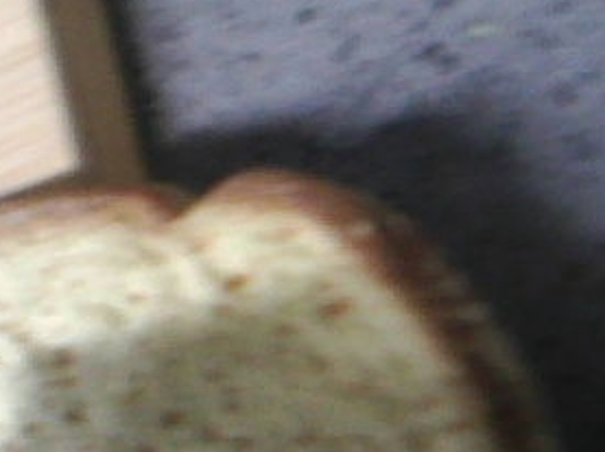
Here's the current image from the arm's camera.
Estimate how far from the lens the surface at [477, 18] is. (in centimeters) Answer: The surface at [477, 18] sits about 14.2 centimeters away.
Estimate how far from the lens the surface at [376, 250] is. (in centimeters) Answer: The surface at [376, 250] sits about 11.6 centimeters away.
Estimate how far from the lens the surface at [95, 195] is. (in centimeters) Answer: The surface at [95, 195] sits about 13.3 centimeters away.
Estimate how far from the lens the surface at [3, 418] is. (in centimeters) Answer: The surface at [3, 418] sits about 14.1 centimeters away.
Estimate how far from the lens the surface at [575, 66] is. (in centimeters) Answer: The surface at [575, 66] sits about 13.6 centimeters away.
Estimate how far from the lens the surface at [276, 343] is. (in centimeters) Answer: The surface at [276, 343] sits about 12.1 centimeters away.
